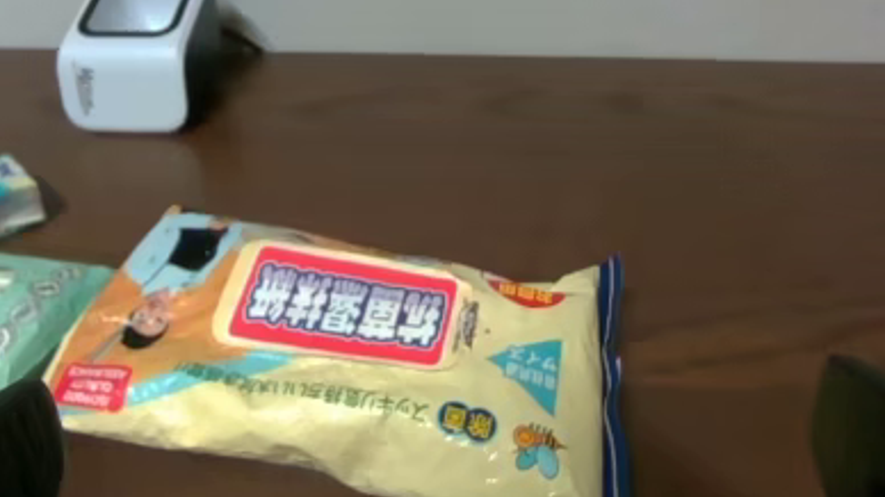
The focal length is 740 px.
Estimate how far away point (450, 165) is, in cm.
45.6
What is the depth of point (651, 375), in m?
0.308
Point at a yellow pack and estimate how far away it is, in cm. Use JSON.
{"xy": [411, 375], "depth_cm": 25.4}
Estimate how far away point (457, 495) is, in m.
0.237
